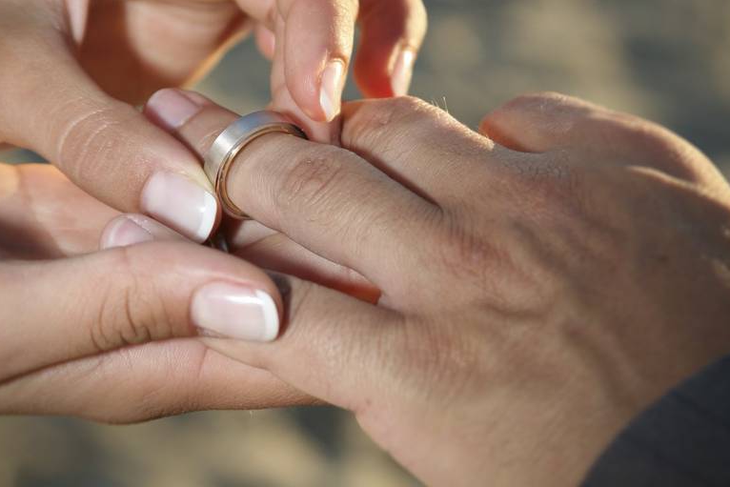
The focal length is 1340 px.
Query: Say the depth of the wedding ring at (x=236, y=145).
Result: Approx. 27.3 cm
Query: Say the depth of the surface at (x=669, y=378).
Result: Approx. 23.4 cm
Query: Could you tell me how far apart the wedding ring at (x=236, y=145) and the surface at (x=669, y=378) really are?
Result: Approx. 9.7 cm
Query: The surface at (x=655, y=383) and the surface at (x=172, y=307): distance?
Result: Approx. 8.7 cm
